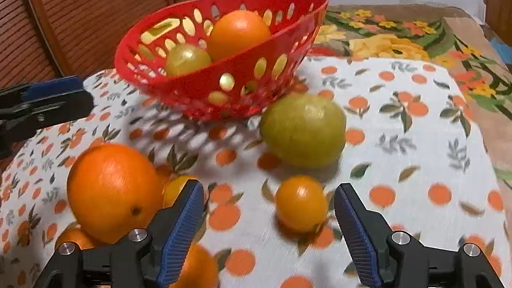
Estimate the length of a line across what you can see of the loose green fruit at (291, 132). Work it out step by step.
Actual size ≈ 6.7 cm
Edge pixels: (259, 129), (345, 137)
Size in pixels = √((345 − 259)² + (137 − 129)²) = 86 px
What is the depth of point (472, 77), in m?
0.664
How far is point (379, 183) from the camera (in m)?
0.187
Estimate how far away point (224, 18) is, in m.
0.305
